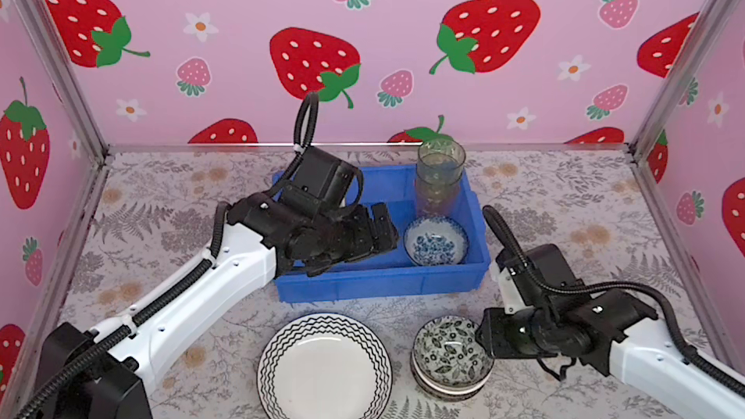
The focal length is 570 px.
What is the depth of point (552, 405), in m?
0.889
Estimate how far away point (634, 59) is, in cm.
111.9
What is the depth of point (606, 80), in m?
1.155
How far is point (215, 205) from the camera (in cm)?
114.9
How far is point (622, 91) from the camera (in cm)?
117.4
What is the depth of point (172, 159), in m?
1.221
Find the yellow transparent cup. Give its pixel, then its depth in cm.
(439, 188), 100.9 cm
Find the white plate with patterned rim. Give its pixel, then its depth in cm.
(322, 377), 89.0 cm
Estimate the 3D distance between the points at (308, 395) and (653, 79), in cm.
91.1
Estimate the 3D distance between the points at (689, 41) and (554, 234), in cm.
43.5
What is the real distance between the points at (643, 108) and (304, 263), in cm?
85.3
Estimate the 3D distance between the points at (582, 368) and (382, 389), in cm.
33.6
